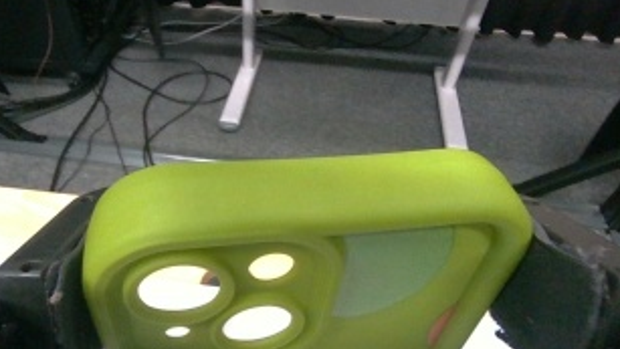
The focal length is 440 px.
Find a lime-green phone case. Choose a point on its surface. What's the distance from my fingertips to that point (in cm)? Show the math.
Where the fingertips would meet: pixel (290, 211), depth ≈ 11.2 cm
Lime-green phone case: pixel (295, 277), depth ≈ 7.4 cm
Forward = object depth - fingertip depth = 7.4 - 11.2 = -3.8 cm
Right of the fingertips ≈ -0.2 cm
Down from the fingertips ≈ 0.9 cm
Straight-line distance = √(forward² + right² + down²) = √((-3.8)² + (-0.2)² + 0.9²) = 3.9 cm
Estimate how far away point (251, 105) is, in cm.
159.9
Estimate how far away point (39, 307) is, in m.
0.065
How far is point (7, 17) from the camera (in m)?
1.383
